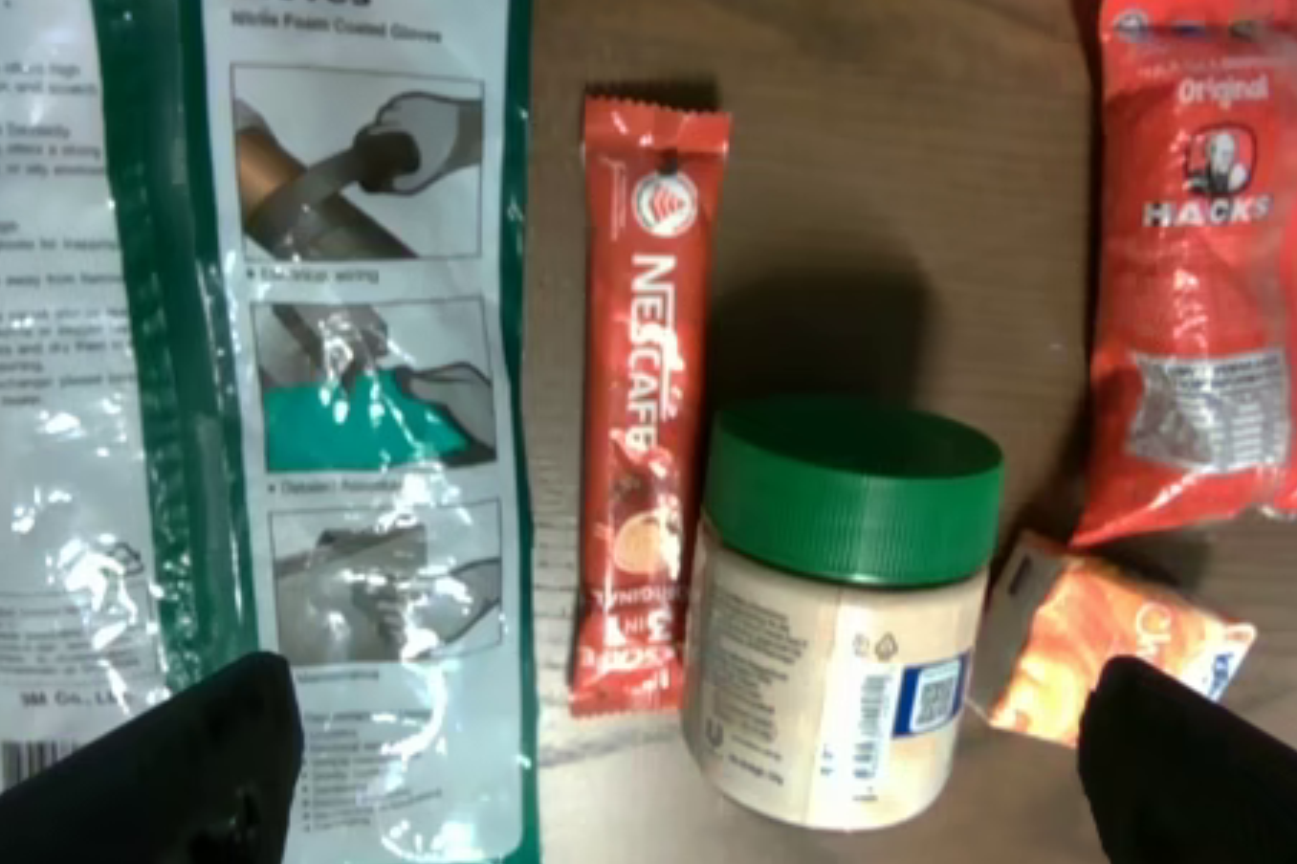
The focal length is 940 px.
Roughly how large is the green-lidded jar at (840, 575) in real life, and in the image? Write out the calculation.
Physical size: about 9.6 cm
Endpoints: (805, 826), (866, 402)
Size in the image = sqrt((866 - 805)^2 + (826 - 402)^2) = 428 px
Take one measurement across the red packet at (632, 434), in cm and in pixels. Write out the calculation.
Physical size: about 15.4 cm
Endpoints: (610, 710), (659, 106)
Size in the image = sqrt((659 - 610)^2 + (710 - 106)^2) = 606 px
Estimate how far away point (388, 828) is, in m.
0.231
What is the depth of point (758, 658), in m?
0.195
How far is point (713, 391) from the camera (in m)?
0.237
